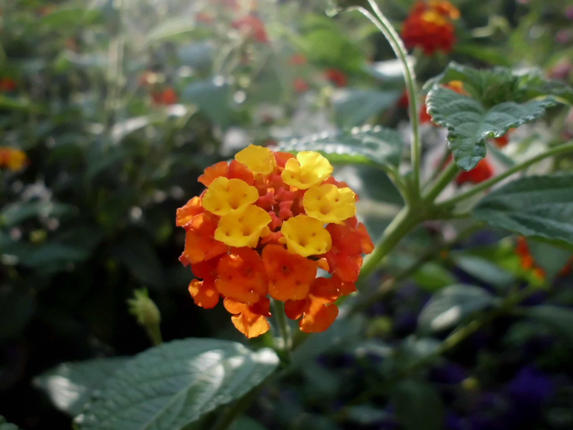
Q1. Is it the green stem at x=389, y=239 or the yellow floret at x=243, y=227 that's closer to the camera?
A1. The yellow floret.

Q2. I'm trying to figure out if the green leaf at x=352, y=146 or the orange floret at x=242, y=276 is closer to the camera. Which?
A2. The orange floret.

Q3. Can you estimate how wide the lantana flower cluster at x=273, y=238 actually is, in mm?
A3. About 28 millimetres.

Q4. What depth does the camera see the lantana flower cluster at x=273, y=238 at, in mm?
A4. About 107 millimetres.

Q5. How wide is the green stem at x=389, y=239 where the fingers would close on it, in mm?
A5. About 3 millimetres.

